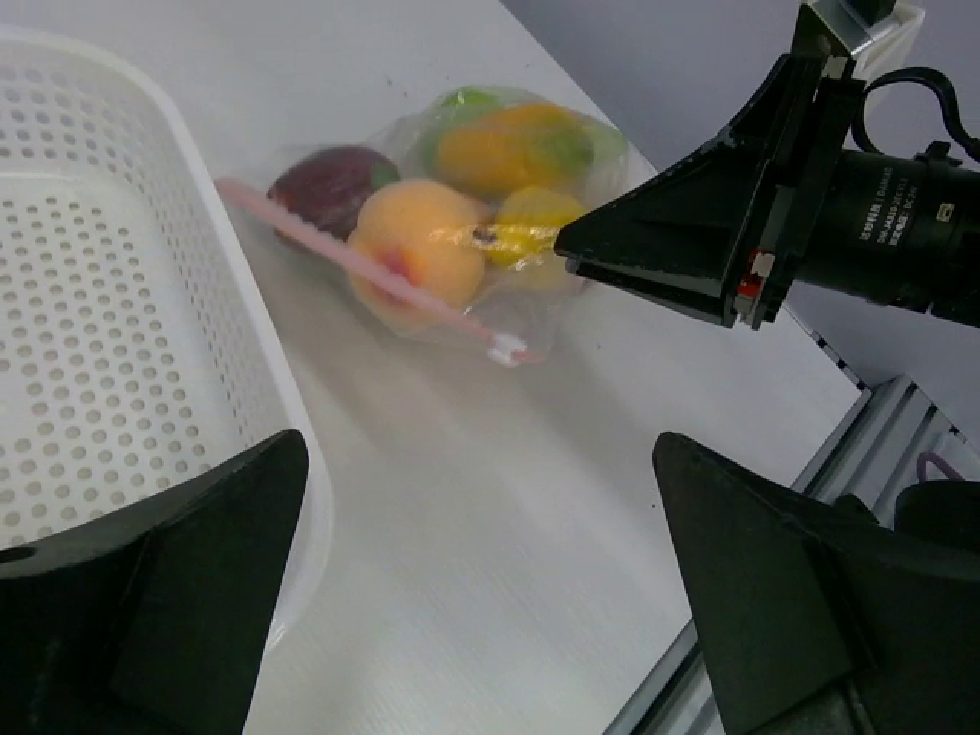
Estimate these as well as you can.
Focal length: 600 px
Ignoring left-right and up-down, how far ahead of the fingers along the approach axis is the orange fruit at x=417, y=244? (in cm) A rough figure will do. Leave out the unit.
17

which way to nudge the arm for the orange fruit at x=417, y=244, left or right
left

